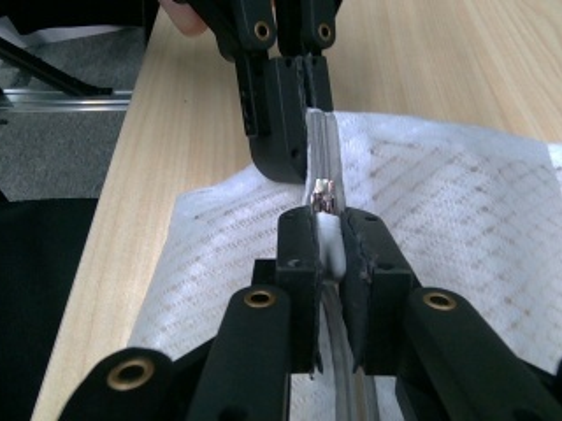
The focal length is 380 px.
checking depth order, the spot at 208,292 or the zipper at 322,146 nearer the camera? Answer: The zipper at 322,146 is closer to the camera.
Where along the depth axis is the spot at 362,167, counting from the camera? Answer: 122 millimetres, roughly.
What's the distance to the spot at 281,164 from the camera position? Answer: 111 millimetres, roughly.
